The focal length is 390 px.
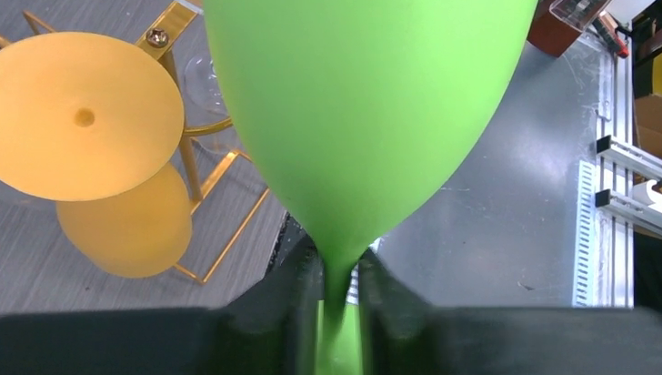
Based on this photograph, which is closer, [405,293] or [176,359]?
[176,359]

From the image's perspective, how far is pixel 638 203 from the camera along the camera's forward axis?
660 millimetres

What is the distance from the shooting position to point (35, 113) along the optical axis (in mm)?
155

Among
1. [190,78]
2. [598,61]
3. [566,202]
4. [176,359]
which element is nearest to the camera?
[176,359]

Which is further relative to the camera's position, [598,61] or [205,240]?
[598,61]

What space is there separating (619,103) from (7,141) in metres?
0.963

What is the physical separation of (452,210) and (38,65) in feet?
1.733

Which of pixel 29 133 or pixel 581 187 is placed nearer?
pixel 29 133

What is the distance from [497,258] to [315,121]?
1.901ft

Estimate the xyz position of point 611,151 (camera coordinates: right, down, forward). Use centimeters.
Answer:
(51.7, -6.6, 70.0)

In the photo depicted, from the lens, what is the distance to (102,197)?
5.92 inches

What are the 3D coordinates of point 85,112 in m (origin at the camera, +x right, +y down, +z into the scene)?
(-0.098, -0.030, 0.162)

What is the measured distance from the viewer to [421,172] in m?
0.086

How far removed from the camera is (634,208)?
66.4 cm

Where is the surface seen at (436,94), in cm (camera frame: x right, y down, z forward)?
(2.0, -1.8, 7.5)

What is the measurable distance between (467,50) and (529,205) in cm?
63.8

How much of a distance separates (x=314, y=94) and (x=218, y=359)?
1.95 inches

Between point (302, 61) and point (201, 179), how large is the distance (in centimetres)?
45.6

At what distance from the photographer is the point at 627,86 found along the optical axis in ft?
2.640

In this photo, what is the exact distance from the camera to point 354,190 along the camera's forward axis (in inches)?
3.42

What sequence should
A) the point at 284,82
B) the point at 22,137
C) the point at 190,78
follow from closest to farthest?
the point at 284,82, the point at 22,137, the point at 190,78

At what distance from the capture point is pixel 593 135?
0.729 metres

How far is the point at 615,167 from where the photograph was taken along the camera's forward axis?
718mm
